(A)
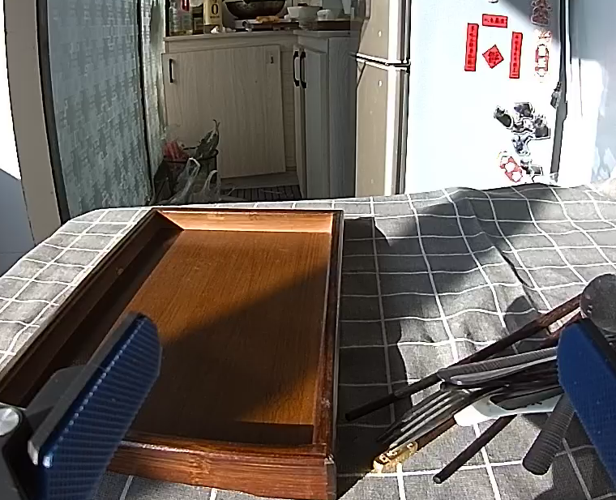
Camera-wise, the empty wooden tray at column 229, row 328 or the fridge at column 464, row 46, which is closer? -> empty wooden tray
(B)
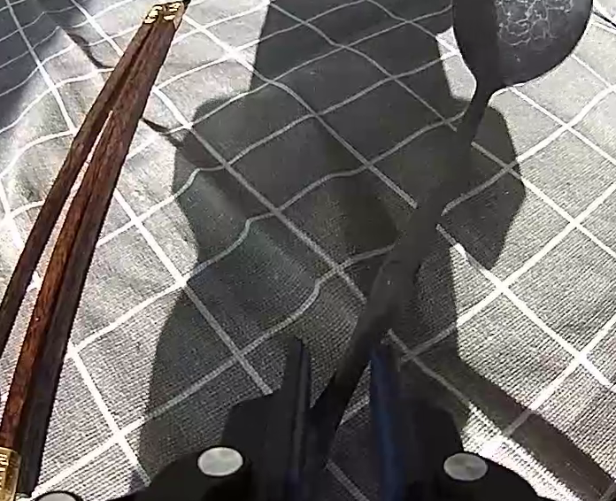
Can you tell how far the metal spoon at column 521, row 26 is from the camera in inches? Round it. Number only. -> 5
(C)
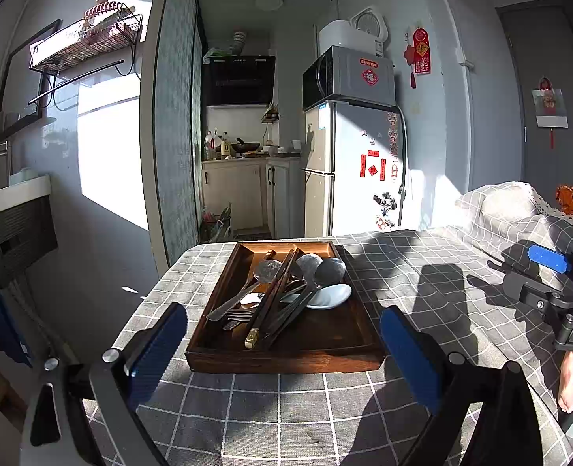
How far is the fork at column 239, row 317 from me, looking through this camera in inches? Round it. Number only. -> 9
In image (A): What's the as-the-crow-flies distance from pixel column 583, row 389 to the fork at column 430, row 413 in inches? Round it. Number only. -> 6
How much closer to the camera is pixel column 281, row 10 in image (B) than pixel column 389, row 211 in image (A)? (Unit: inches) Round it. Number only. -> 9
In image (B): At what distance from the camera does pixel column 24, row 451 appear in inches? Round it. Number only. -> 5
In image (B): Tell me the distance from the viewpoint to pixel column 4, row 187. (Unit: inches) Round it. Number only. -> 8
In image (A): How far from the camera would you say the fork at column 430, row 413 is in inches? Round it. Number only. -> 9
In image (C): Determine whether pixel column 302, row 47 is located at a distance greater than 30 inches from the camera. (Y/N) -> Y
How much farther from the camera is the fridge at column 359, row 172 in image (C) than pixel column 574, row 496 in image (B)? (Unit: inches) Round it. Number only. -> 34
